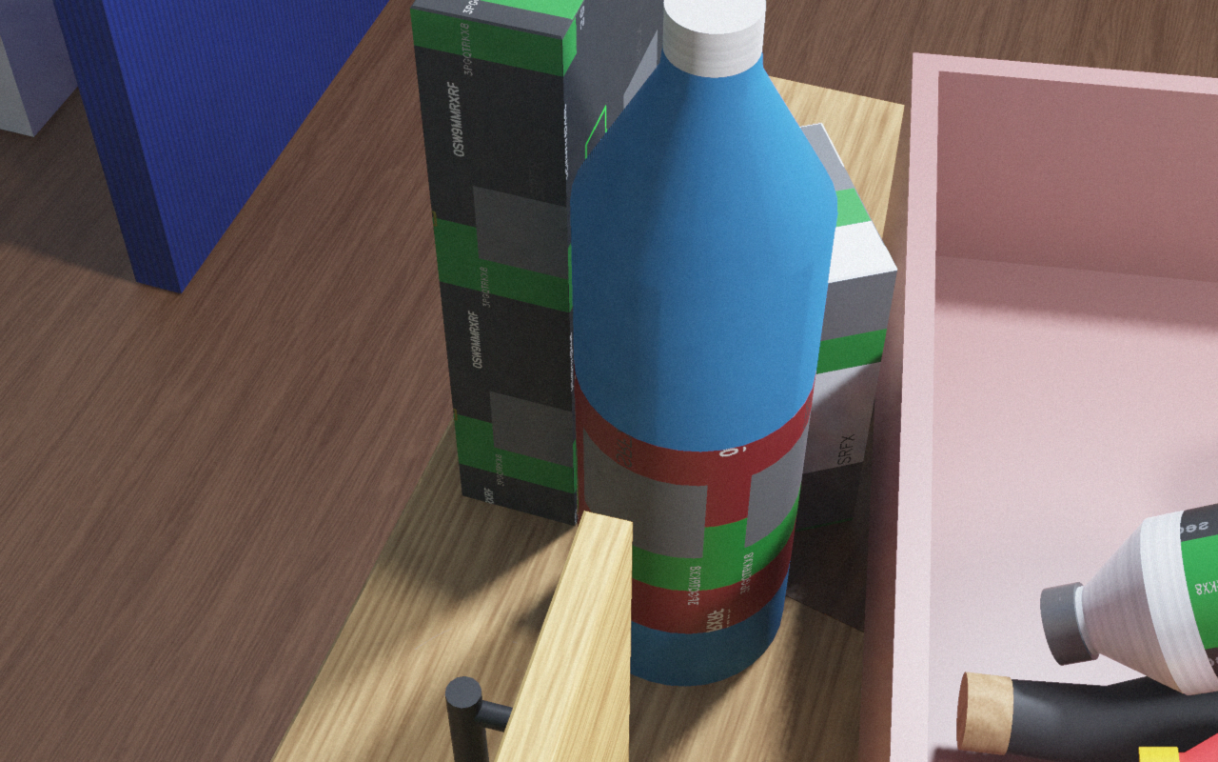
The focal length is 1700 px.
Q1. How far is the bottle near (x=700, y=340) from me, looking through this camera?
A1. Roughly 54.8 cm.

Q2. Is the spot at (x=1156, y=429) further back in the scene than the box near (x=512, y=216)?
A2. yes

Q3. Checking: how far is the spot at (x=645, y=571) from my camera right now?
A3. It's 65.1 cm away.

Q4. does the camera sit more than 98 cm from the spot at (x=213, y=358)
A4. yes

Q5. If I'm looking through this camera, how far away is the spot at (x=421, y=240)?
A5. 192.4 cm or so.

